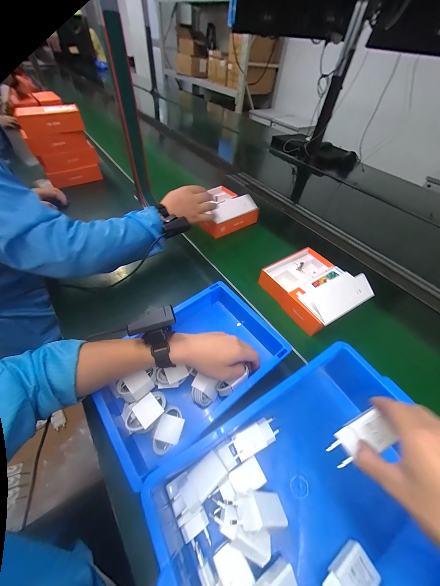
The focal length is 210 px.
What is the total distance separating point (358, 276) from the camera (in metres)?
0.50

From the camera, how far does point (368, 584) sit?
0.808 ft

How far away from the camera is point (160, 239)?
0.51m

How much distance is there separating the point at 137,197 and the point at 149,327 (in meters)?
0.68

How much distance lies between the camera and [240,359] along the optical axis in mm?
333

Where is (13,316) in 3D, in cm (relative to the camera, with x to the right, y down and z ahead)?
(-54.6, 6.2, 56.4)

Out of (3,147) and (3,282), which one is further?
(3,147)

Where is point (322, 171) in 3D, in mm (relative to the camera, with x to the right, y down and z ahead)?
(567, -672, 1177)

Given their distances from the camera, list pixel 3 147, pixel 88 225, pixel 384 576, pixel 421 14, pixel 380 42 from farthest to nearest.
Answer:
pixel 3 147 > pixel 380 42 > pixel 421 14 > pixel 88 225 > pixel 384 576

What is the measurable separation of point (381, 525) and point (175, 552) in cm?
27.9

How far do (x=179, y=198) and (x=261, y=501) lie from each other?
610 millimetres

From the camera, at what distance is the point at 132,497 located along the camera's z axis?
1.170 feet

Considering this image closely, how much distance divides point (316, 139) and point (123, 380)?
131.7 cm

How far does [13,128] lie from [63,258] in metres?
1.41

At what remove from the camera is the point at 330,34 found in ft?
2.94

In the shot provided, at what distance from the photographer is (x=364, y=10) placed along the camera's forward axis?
0.81 m

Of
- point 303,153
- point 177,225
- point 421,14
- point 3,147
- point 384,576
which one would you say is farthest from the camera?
point 303,153

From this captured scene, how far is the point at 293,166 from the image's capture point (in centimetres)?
123.0

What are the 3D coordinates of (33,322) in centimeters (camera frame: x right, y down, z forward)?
(-52.8, 8.4, 60.2)

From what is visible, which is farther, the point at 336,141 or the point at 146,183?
the point at 336,141

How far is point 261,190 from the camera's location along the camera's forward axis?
37.29 inches

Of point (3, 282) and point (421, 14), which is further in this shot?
point (421, 14)

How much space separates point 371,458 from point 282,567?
184 mm
